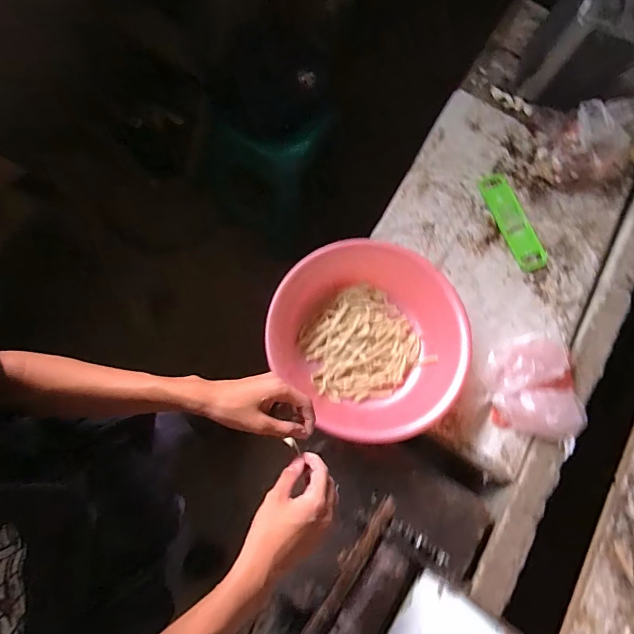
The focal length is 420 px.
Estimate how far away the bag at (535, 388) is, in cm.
94.8
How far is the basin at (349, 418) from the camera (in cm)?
92.7
